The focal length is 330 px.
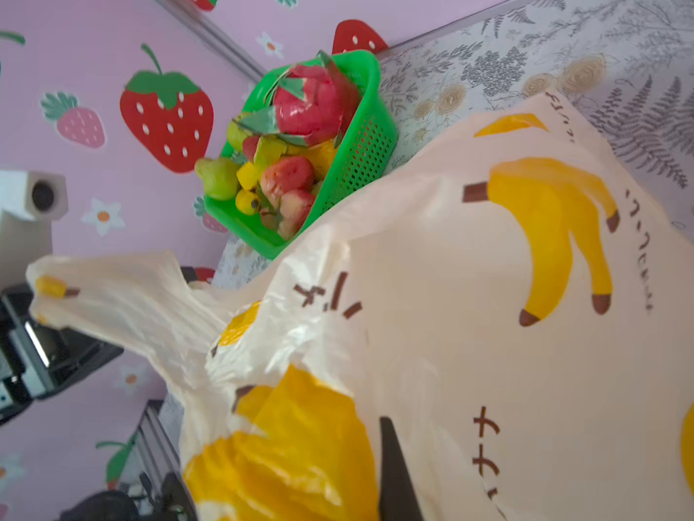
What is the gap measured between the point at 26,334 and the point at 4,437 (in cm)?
61.8

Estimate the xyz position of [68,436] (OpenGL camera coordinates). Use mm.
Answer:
(-522, -311, -681)

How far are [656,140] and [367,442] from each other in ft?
1.022

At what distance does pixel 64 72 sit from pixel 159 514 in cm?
68.6

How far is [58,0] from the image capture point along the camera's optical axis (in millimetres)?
583

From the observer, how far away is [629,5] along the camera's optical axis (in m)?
0.275

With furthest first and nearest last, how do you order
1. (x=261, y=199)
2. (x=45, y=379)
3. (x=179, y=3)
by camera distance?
(x=179, y=3)
(x=261, y=199)
(x=45, y=379)

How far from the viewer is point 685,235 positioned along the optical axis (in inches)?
7.99

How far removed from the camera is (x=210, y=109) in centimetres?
74.9

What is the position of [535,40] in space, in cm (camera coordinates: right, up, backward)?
(21.0, 22.8, -33.7)

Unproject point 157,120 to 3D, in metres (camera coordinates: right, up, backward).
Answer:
(-0.379, 0.265, -0.692)

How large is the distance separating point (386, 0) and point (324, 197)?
1.103 feet

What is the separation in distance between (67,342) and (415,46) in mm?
532

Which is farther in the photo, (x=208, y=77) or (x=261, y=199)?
(x=208, y=77)

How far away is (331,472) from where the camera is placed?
6.5 cm

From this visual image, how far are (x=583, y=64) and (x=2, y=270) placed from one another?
48.5 cm

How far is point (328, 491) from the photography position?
0.063 m

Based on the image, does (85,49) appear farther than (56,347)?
Yes

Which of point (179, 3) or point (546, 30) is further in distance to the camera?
point (179, 3)

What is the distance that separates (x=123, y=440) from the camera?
73.7cm

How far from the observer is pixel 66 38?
23.45 inches

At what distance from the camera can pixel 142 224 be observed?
27.59 inches

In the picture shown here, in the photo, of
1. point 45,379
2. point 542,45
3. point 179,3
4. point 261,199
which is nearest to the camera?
point 45,379
